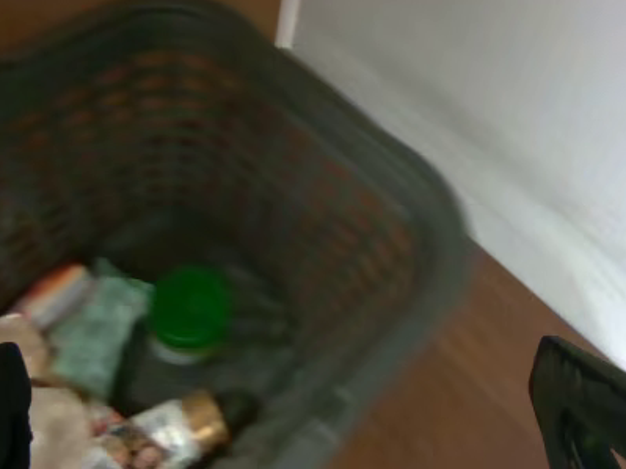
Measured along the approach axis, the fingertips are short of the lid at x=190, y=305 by 11.4 in.
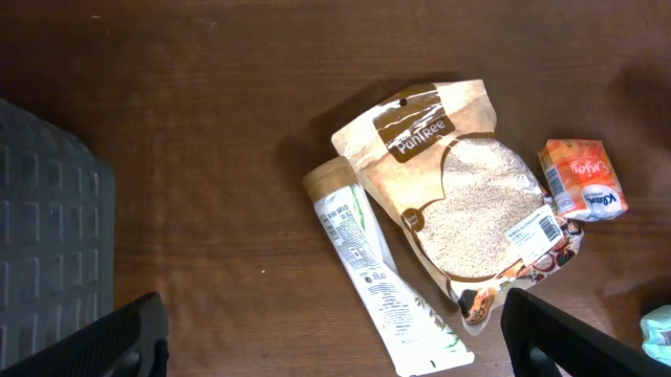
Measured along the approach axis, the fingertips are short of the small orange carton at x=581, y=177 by 8.5 in.
